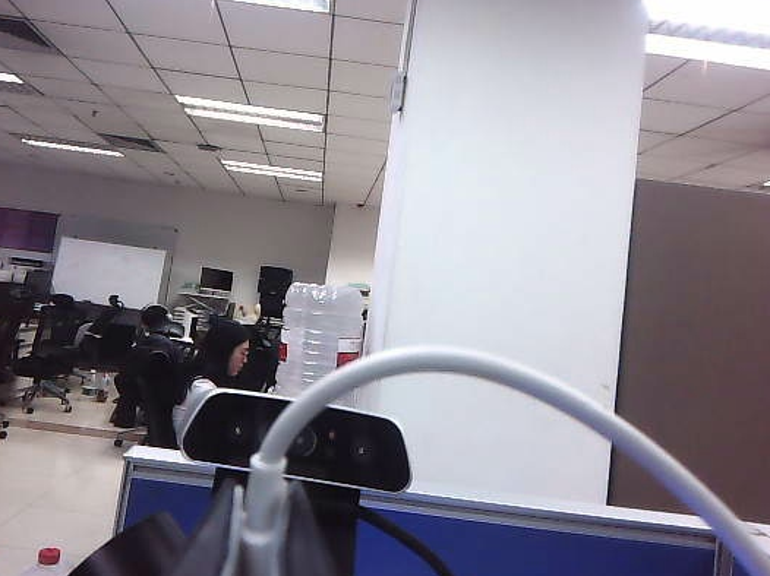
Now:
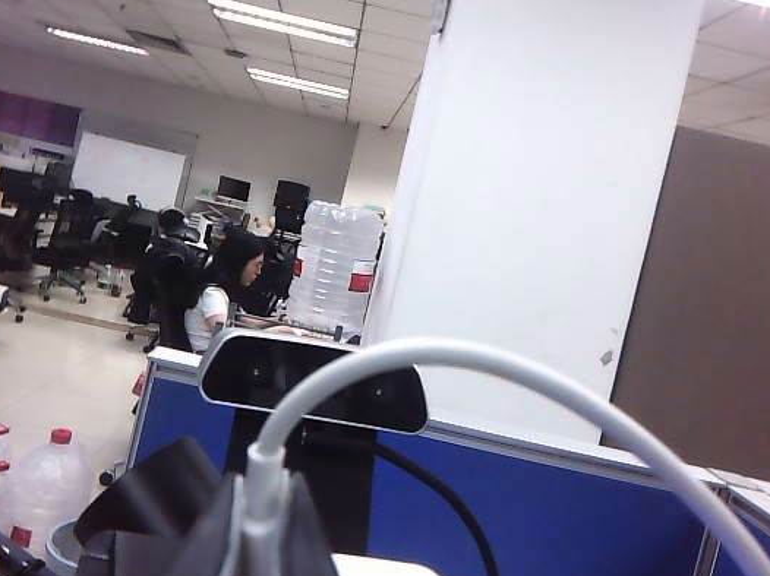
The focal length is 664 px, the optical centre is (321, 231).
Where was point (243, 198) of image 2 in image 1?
[227, 287]
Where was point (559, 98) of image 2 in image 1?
[520, 163]
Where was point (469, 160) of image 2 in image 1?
[441, 229]
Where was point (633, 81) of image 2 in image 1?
[588, 141]
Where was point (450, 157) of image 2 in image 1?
[422, 228]
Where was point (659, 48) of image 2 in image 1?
[608, 109]
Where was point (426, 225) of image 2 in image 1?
[406, 298]
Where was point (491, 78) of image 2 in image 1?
[452, 150]
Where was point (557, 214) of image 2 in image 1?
[533, 275]
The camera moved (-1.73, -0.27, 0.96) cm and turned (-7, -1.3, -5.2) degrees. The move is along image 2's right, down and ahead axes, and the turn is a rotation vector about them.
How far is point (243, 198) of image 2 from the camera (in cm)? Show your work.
Same point in image 1: (227, 287)
Lens distortion: small
With the camera's turn undone = (227, 287) rotated by (7, 1.3, 5.2) degrees = (242, 198)
Shift in x = 242 - 243 = -1 px, too small to triangulate
Depth by eye ≈ 501.4 cm
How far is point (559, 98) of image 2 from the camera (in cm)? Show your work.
Same point in image 1: (520, 163)
Lens distortion: small
With the camera's turn undone = (520, 163) rotated by (7, 1.3, 5.2) degrees = (550, 99)
Shift in x = 550 - 559 = -9 px, too small to triangulate
Depth by eye ≈ 166.7 cm
